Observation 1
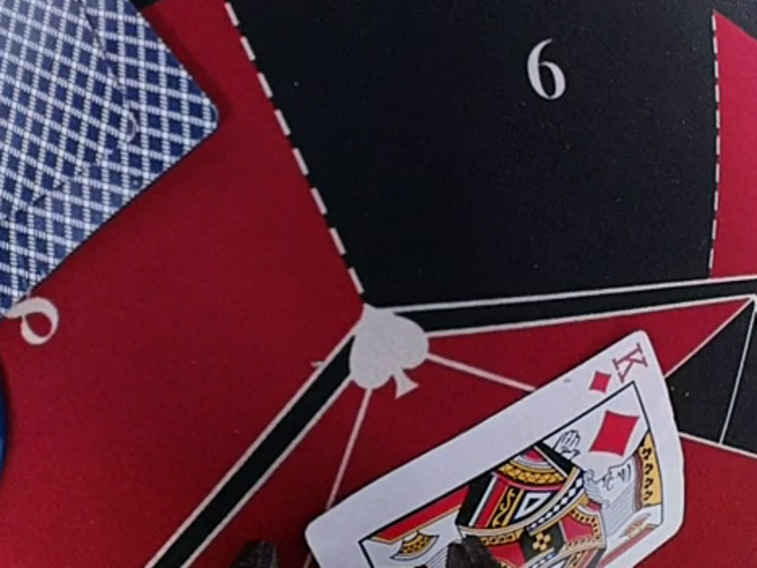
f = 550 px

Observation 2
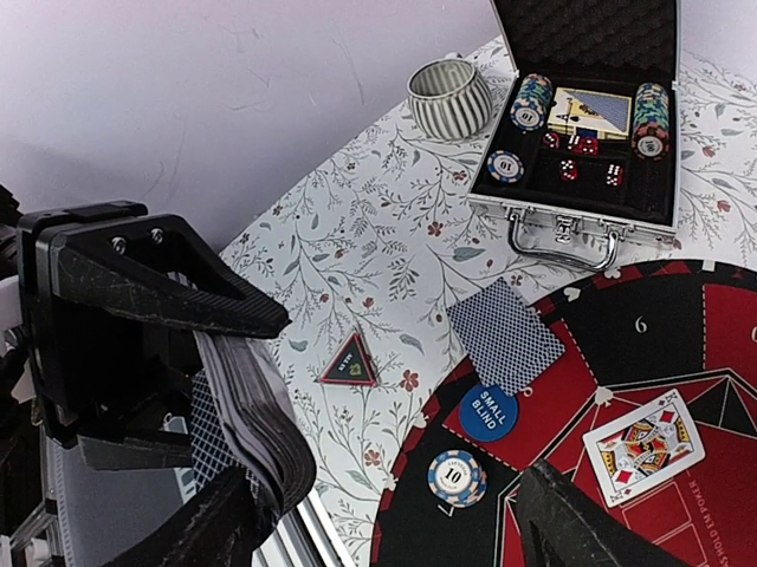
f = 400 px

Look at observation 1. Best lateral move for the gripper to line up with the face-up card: right.
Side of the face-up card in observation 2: right.
